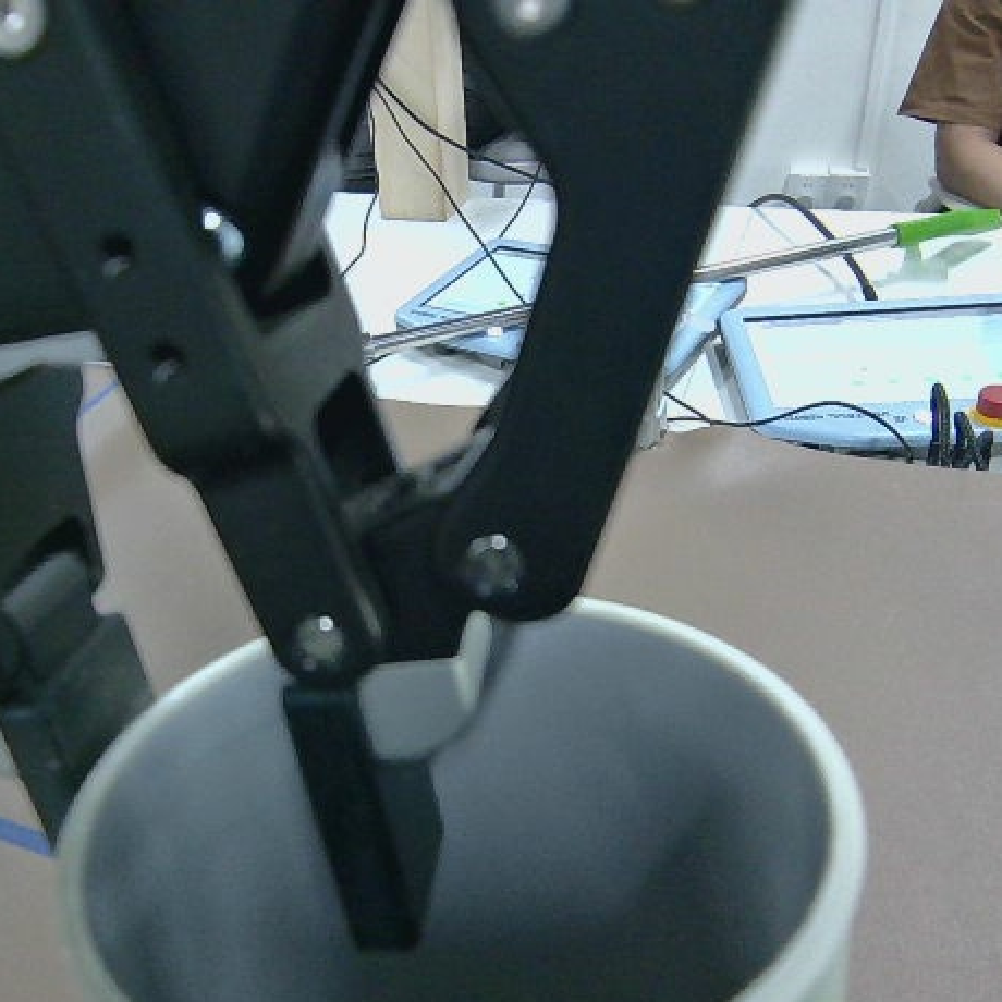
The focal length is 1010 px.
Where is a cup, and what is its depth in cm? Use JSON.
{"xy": [654, 848], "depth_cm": 16.0}
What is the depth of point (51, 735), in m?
0.130
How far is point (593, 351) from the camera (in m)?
0.083
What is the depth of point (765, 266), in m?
1.010
